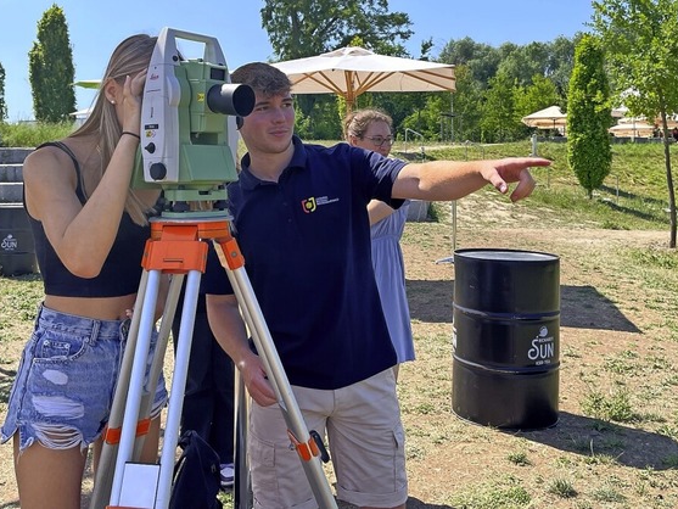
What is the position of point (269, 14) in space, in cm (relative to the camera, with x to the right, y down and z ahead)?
(-478, -1658, 5103)

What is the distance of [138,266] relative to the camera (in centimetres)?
199

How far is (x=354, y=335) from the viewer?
7.61 ft

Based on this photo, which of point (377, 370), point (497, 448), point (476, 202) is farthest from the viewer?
point (476, 202)

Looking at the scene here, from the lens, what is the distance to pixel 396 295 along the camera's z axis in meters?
3.80

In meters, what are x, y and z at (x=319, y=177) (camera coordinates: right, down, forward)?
(-0.06, -0.24, 2.32)

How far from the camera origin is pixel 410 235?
1440cm

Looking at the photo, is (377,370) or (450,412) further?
(450,412)

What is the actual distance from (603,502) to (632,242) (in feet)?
39.7

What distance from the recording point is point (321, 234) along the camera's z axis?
2279 mm

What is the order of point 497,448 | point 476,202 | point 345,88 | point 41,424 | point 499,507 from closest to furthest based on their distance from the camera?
point 41,424, point 499,507, point 497,448, point 345,88, point 476,202

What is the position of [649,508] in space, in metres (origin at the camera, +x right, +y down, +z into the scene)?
(1.55, 1.27, 3.71)

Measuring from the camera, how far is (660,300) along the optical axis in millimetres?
9108

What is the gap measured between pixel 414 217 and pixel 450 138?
25349mm

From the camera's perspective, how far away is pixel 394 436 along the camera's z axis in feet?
7.89

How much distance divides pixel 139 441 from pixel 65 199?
605mm

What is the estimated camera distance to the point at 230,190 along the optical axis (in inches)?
94.6

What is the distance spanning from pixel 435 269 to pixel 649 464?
6.70m

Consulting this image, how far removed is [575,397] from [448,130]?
1535 inches

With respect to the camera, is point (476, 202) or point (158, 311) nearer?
point (158, 311)

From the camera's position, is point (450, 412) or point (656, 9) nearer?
point (450, 412)

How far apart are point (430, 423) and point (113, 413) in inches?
133

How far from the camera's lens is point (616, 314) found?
323 inches
